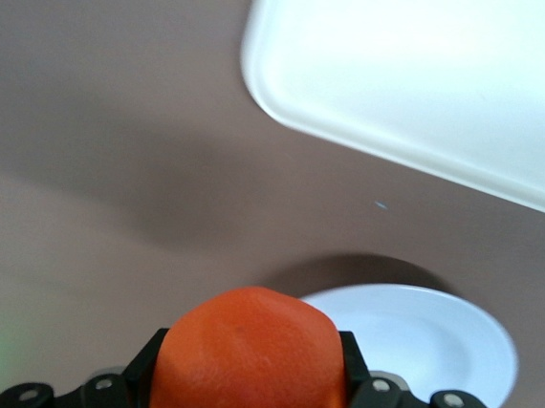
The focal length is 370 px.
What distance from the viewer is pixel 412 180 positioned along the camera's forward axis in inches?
9.33

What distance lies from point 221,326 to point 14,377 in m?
0.373

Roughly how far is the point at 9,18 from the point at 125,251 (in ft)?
0.523

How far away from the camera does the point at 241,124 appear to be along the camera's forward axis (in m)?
0.228

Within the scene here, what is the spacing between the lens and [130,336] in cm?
32.6

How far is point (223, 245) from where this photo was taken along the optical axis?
0.272m

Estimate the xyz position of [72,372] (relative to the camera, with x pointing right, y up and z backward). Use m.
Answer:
(-0.196, -0.165, -0.357)

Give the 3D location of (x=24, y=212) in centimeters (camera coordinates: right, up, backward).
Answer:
(-18.0, -0.6, -27.0)

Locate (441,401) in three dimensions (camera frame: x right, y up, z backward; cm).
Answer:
(4.8, -5.6, -10.2)

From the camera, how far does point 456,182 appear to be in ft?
0.773

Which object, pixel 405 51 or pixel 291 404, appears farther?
pixel 405 51

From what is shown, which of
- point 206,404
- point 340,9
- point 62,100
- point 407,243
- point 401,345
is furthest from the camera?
point 401,345

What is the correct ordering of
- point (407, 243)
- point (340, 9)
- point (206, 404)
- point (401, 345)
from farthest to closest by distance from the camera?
1. point (401, 345)
2. point (407, 243)
3. point (340, 9)
4. point (206, 404)

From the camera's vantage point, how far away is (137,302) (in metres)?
0.306

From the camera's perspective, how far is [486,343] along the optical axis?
0.279m

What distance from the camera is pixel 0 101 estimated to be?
0.760ft

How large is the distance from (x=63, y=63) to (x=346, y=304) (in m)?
0.242

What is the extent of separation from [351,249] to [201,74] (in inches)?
6.06

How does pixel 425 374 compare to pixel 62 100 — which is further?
pixel 425 374

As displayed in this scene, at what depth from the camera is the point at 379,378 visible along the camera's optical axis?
115 mm

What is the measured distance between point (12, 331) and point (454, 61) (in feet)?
1.340

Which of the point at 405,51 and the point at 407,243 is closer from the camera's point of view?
the point at 405,51

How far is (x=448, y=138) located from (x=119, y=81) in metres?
0.197
